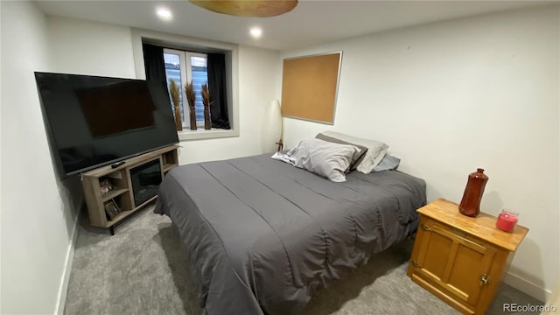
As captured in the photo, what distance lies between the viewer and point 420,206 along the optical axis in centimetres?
206

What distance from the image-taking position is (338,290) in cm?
170

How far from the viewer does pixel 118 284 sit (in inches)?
65.2

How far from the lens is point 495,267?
1416 mm

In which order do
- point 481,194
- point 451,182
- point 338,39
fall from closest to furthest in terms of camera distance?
point 481,194 → point 451,182 → point 338,39

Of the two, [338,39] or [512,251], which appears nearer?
[512,251]

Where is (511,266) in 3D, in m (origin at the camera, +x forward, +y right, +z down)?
(1.85, 1.88, 0.88)

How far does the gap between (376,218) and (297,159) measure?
3.27ft

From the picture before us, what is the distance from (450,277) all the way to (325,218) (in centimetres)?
107

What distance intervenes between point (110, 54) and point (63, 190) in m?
1.56

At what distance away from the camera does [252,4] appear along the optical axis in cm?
168

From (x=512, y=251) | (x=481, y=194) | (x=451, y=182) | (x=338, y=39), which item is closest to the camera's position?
(x=512, y=251)

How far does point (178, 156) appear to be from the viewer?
316 cm

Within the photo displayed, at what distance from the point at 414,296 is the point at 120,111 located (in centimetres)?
317

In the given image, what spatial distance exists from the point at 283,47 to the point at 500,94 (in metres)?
2.64

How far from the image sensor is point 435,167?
2.19 meters

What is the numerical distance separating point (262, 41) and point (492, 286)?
3303 mm

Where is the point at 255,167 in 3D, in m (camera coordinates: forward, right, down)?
(2.29, -0.25, 0.10)

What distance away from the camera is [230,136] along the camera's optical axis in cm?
370

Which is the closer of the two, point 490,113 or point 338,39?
point 490,113

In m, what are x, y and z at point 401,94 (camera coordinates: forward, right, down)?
(2.37, 1.25, -0.65)

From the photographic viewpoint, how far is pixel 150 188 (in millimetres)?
2678

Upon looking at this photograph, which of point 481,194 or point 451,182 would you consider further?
point 451,182
